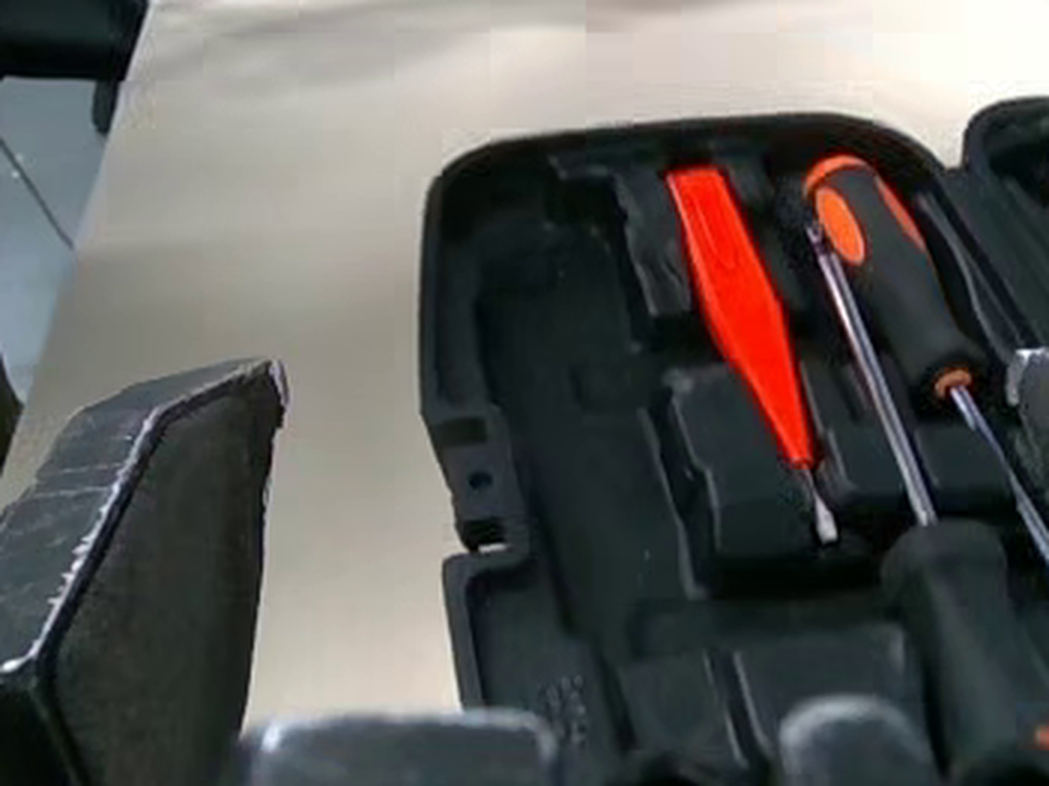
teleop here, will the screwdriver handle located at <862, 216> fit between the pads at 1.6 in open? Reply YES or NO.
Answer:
YES
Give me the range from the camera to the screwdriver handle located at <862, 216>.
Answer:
30.1 cm
